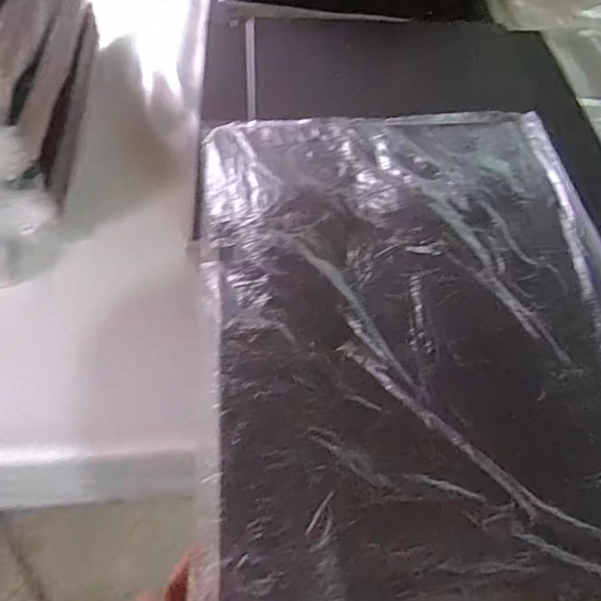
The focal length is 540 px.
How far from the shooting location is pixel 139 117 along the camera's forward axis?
0.728 meters

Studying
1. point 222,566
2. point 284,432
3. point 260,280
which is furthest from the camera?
point 260,280

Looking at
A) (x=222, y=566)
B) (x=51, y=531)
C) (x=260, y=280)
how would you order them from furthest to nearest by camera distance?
(x=51, y=531)
(x=260, y=280)
(x=222, y=566)

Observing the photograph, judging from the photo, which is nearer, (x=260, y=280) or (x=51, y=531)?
(x=260, y=280)

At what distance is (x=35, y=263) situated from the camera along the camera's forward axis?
654mm

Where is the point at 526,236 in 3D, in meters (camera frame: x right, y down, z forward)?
(0.236, -0.068, 0.539)

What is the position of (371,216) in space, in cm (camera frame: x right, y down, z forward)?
(7.4, -8.8, 53.9)

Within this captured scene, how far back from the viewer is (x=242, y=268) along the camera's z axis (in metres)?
0.509

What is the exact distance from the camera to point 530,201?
55.2cm

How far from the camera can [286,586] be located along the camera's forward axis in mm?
386

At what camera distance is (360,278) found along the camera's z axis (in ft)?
1.692

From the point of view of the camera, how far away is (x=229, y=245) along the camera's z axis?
521 mm

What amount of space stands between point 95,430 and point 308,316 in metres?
0.295

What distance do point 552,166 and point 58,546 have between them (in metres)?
1.230

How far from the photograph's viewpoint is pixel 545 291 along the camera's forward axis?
509 mm

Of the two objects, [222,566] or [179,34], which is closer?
[222,566]

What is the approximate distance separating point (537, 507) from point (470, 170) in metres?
0.345

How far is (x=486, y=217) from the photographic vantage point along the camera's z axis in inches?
21.68

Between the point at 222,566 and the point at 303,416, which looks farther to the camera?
the point at 303,416

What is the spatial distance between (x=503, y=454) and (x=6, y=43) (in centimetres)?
60.4

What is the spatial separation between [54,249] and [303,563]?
47.2cm

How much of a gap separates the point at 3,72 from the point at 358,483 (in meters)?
0.504

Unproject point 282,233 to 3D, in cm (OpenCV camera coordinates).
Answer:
(-1.7, -6.7, 52.1)
